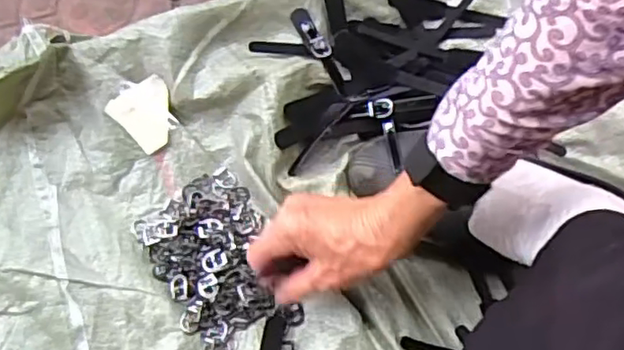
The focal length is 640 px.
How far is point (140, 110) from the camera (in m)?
0.579
